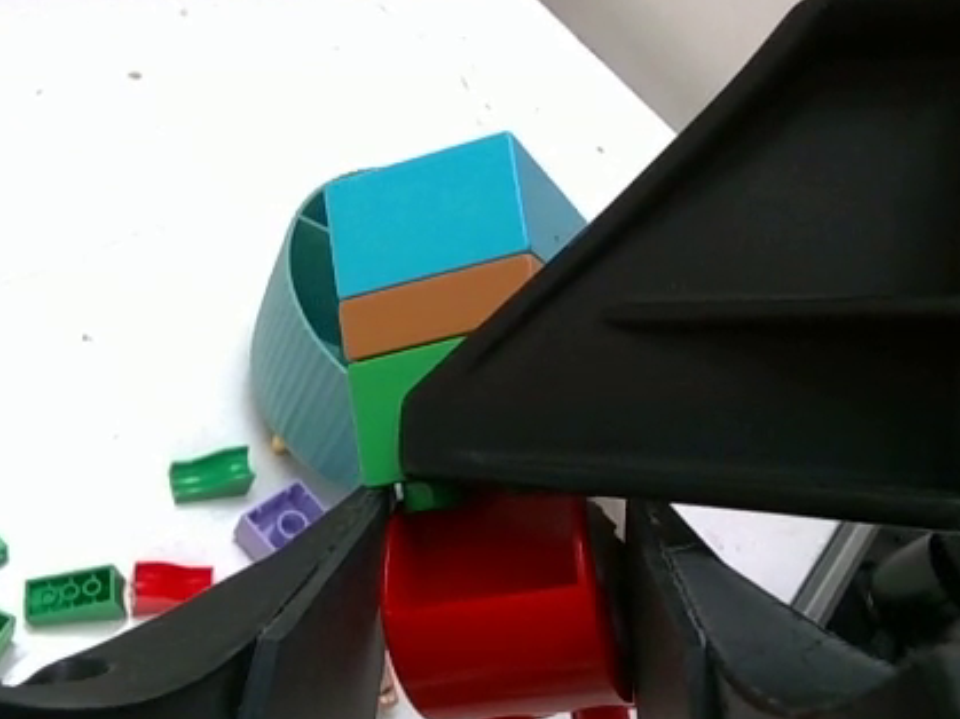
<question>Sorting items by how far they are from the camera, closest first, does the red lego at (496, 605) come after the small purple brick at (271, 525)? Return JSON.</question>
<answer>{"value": "no"}</answer>
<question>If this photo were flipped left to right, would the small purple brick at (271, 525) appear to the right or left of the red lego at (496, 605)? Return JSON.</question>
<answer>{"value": "right"}</answer>
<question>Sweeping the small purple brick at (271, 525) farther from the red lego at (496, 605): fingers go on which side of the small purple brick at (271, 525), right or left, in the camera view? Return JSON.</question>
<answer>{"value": "right"}</answer>
